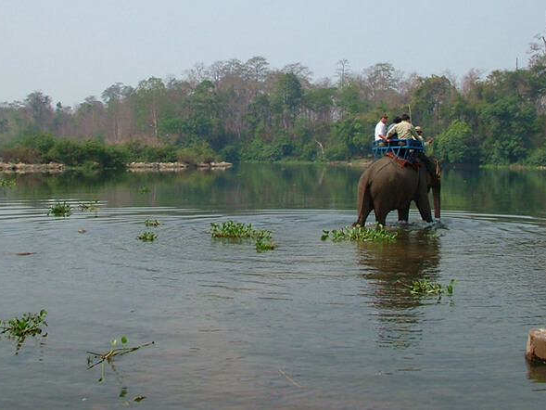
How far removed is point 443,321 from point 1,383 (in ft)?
17.2

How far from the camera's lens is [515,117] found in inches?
2977

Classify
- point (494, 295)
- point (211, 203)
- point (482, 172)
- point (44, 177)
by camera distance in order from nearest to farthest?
1. point (494, 295)
2. point (211, 203)
3. point (44, 177)
4. point (482, 172)

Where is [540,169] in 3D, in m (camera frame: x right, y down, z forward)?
(26.26, -3.50, 69.30)

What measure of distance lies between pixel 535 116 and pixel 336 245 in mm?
67475

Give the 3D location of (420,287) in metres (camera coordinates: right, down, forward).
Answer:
(2.23, 1.24, 10.74)

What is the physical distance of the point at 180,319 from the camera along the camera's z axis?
30.8 ft

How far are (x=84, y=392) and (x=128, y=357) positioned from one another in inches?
39.0

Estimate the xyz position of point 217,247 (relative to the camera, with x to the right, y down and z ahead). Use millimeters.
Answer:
(-1164, 884, 15071)

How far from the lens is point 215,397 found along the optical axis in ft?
22.3

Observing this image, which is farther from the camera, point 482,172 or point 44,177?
point 482,172

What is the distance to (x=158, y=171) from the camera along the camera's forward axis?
6437 cm

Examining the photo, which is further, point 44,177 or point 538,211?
point 44,177

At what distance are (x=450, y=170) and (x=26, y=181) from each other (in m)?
42.7

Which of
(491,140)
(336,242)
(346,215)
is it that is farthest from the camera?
(491,140)

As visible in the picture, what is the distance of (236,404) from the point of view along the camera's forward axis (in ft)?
21.7

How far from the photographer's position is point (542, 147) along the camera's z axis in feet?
245

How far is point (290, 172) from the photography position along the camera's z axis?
6436cm

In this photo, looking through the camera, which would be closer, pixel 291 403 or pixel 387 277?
pixel 291 403

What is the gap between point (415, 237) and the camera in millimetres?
16355

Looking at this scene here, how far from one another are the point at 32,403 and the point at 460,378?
4.13 meters

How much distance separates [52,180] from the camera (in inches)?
1659

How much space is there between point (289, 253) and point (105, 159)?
53.4m
